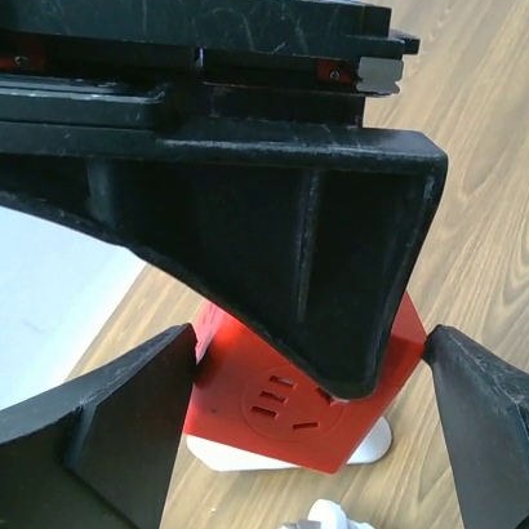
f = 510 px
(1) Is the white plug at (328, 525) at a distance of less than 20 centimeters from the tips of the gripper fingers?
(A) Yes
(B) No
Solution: (A) Yes
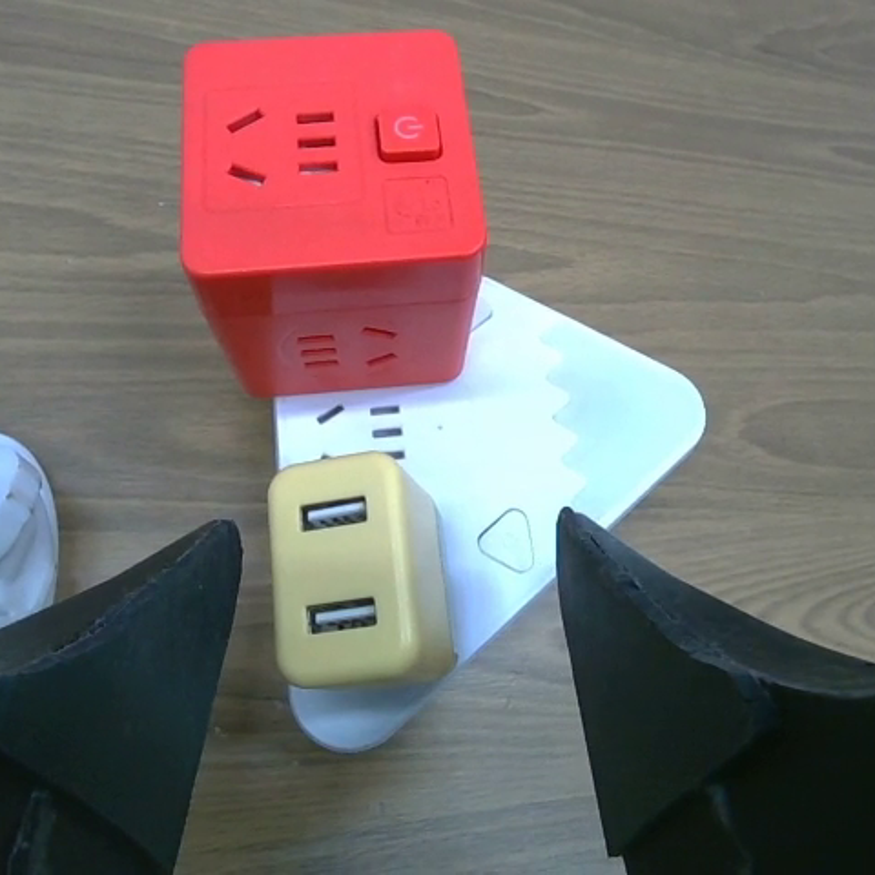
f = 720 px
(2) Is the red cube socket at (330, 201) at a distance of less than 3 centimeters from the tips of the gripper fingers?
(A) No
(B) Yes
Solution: (A) No
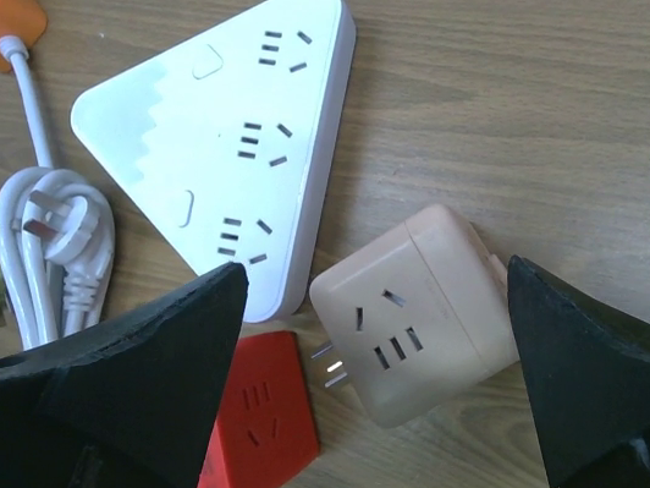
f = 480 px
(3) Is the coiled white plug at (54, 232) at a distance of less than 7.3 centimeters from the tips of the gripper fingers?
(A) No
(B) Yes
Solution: (A) No
